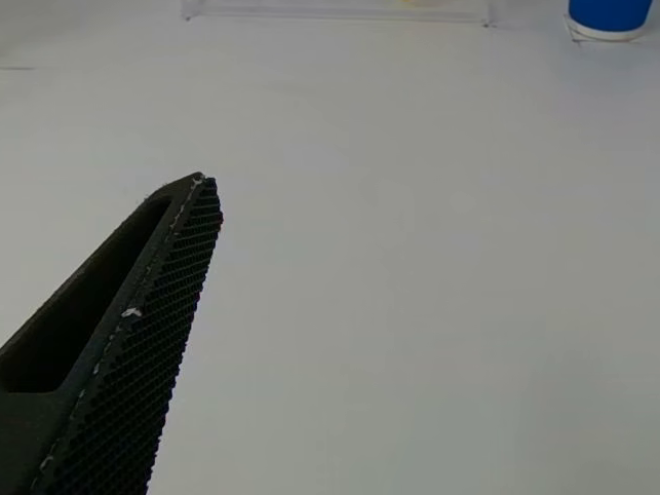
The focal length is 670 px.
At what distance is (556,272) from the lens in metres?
0.295

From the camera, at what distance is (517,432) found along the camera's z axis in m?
0.235

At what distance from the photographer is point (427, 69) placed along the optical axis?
445 millimetres

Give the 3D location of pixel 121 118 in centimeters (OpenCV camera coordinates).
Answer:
(-12.2, -7.7, 41.4)

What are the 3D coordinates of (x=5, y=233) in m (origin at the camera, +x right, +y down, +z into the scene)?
(-0.151, -0.007, 0.338)

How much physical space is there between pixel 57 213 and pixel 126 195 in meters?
0.033

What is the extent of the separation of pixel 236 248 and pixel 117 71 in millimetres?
207

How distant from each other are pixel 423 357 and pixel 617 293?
9.4 cm

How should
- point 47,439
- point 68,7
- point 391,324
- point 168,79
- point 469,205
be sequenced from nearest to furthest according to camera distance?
1. point 47,439
2. point 391,324
3. point 469,205
4. point 168,79
5. point 68,7

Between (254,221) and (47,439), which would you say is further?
(254,221)

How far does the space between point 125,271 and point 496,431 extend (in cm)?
17.3

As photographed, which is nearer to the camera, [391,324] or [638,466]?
[638,466]

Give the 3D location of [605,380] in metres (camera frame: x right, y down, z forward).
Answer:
(0.106, 0.052, 0.249)

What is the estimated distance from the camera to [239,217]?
0.337m

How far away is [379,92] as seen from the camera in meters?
0.423

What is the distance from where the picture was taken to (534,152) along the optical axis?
366mm

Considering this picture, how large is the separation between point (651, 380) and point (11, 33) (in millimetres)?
488

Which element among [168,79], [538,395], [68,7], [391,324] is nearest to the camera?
[538,395]

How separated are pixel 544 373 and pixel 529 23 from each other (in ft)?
1.115

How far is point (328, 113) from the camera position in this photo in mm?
408

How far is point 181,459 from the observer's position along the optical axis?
240mm

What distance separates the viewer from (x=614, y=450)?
0.227m

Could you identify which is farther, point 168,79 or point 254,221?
point 168,79
